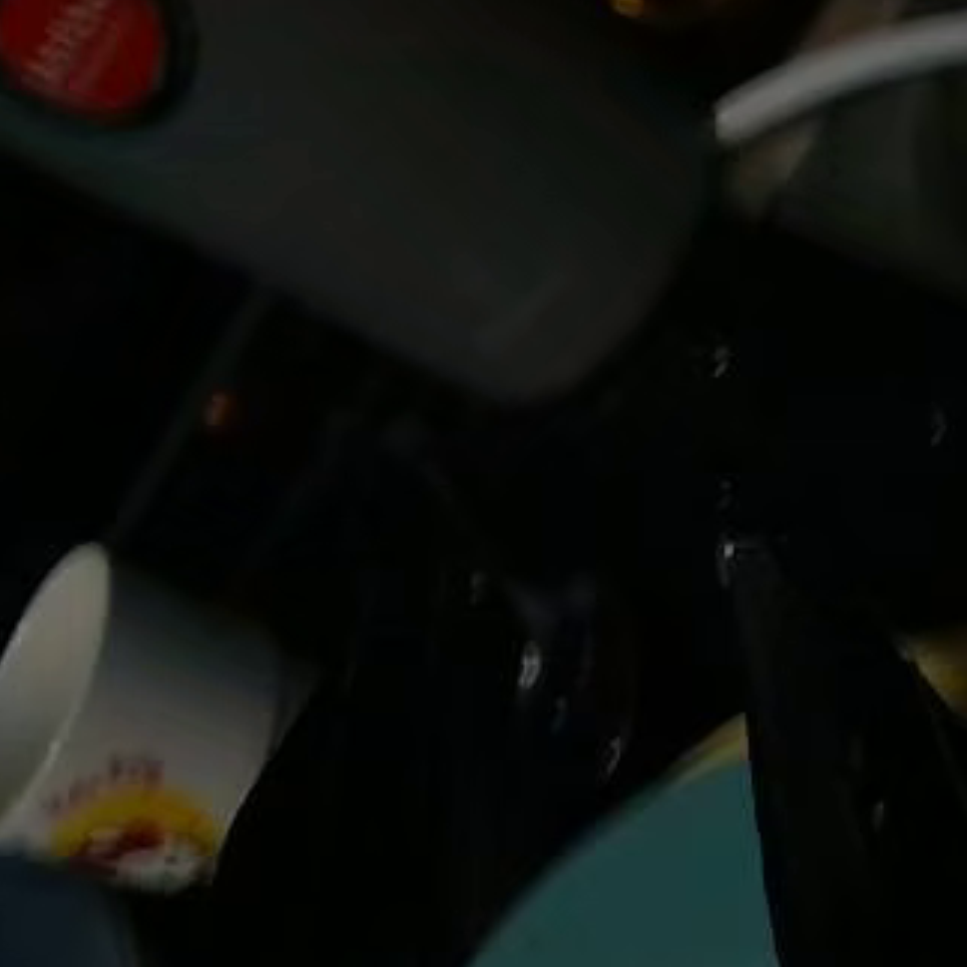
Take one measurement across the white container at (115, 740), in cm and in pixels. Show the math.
Real span ≈ 7.3 cm
Edges: (50, 861), (189, 606)
Span in pixels = sqrt((189 - 50)^2 + (861 - 606)^2) = 290 px
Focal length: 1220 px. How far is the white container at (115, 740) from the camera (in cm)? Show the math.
Distance from the camera = focal length * real span / span in pixels = 1220 * 7.3 / 290 = 30.7 cm
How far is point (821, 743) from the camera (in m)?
0.080
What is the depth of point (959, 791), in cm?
7.3
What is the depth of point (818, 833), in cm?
7.8
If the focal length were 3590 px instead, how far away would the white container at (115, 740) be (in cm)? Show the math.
Distance from the camera = focal length * real span / span in pixels = 3590 * 7.3 / 290 = 90.4 cm
